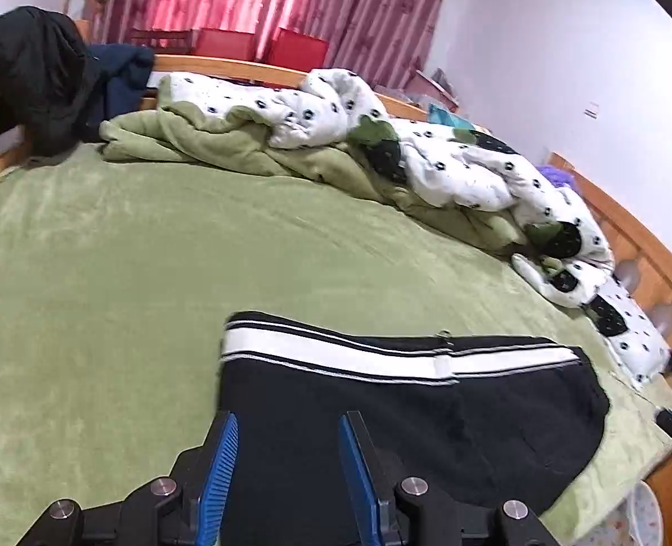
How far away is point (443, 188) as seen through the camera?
80.2cm

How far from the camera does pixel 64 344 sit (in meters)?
0.283

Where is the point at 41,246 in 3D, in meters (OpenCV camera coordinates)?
(-0.439, -0.064, 0.386)

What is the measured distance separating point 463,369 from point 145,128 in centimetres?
83.6

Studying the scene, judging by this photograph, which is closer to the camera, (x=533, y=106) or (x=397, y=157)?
(x=397, y=157)

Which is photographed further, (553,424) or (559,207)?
(559,207)

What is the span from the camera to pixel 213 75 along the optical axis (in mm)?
893

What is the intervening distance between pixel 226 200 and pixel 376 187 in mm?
401

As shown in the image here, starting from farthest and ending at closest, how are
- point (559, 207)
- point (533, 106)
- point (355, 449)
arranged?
point (533, 106) > point (559, 207) > point (355, 449)

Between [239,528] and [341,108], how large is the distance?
2.863 feet

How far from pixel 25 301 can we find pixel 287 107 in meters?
0.683

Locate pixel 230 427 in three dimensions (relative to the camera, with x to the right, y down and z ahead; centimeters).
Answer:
(-3.3, 4.9, 9.9)

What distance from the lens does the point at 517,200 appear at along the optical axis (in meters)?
0.842

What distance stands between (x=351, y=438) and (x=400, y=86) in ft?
9.194

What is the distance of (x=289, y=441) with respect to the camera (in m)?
0.280

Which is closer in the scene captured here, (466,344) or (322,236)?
(466,344)

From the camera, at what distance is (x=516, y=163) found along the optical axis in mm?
800

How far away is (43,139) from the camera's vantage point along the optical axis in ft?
1.811

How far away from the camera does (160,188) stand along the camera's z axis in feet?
2.059

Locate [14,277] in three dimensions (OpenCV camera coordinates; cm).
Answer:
(-43.2, -1.9, 32.3)

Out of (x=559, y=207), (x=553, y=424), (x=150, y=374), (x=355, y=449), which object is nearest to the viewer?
(x=355, y=449)

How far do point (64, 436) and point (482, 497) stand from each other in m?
0.420

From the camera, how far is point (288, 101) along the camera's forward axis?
0.764 metres
